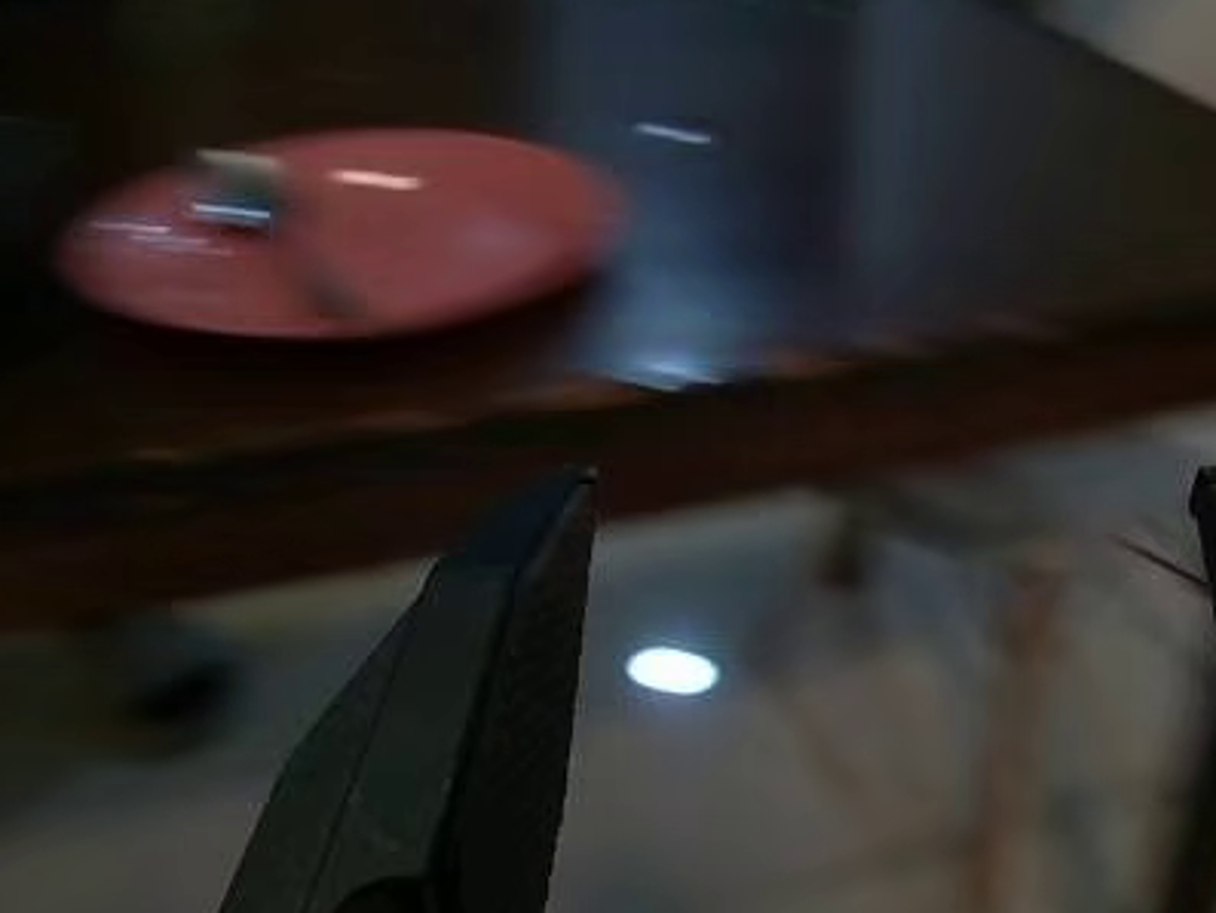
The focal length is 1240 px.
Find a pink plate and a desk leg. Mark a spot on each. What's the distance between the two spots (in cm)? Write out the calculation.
Pink plate: pixel (525, 225), depth ~ 53.2 cm
Desk leg: pixel (1211, 865), depth ~ 72.0 cm
Offset across the image ~ 50.6 cm
Depth offset = 72.0 - 53.2 = 18.8 cm
Distance = sqrt(offset across the image**2 + depth offset**2) = sqrt(50.6**2 + 18.8**2) = 54.0 cm
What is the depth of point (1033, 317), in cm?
47.4
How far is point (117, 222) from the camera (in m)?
0.494
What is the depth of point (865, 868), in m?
0.995
